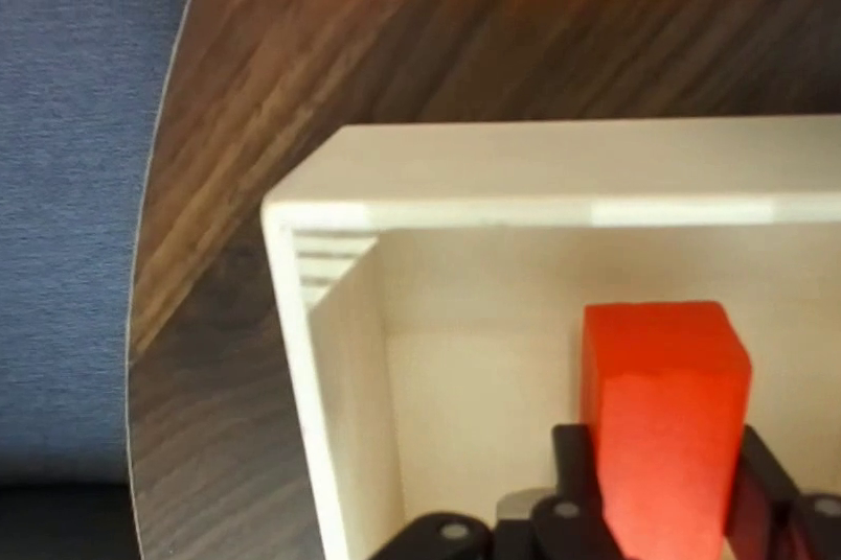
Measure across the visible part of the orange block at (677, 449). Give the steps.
Actual span: about 2.8 cm
Endpoints: (594, 449), (739, 449)
Span in pixels = 739 - 594 = 145 px
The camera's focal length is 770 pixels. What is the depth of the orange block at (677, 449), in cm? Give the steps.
Depth = focal length * actual span / span in pixels = 770 * 2.8 / 145 = 14.9 cm
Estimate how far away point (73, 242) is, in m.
0.817
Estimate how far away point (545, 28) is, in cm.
16.2
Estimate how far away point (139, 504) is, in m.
0.224
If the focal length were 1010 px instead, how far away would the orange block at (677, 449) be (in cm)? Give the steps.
Depth = focal length * actual span / span in pixels = 1010 * 2.8 / 145 = 19.5 cm
